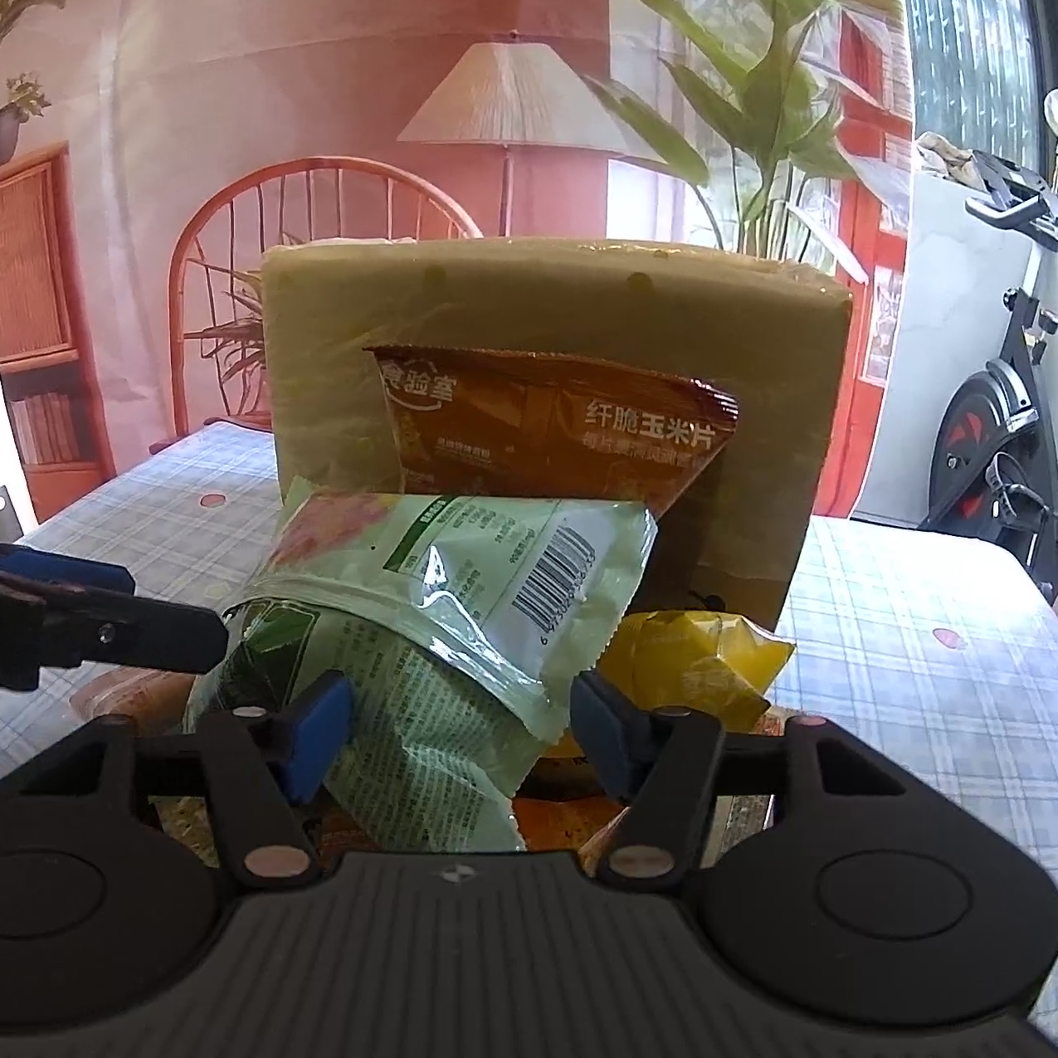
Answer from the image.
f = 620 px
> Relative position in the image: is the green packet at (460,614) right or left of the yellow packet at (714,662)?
left
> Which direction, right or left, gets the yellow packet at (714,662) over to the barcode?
left
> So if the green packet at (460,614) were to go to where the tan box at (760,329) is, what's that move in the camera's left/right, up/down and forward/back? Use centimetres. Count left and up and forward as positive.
-12.2, 10.2, 6.9
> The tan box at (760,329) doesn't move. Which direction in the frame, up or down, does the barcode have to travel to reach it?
up
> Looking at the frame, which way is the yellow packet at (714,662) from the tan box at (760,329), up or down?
down
